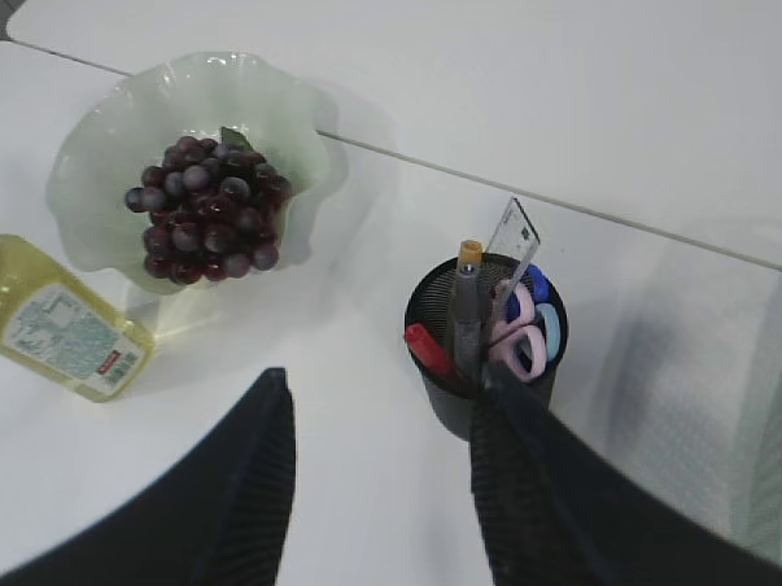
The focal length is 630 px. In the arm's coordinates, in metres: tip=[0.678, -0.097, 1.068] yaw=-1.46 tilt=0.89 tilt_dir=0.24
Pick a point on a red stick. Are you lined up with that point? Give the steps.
Red stick: at (427, 348)
Where the gripper would land if lowered vertically: (450, 503)
Error right in the picture: about -0.001 m
Error up in the picture: about 0.061 m
Picture right, in the arm's axes = (cos(yaw), sin(yaw)) = (cos(-1.46), sin(-1.46)) = (0.111, -0.994)
Picture up, in the arm's axes = (-sin(yaw), cos(yaw)) = (0.994, 0.111)
Move = error right * picture right + error up * picture up = -0.001 * (0.111, -0.994) + 0.061 * (0.994, 0.111) = (0.061, 0.008) m
Target = tip + move = (0.678, -0.097) + (0.061, 0.008) = (0.739, -0.089) m
Length of the move = sqrt(0.061^2 + 0.008^2) = 0.062 m
Lined up (within 0.02 m)? 0.062 >= 0.02, so no
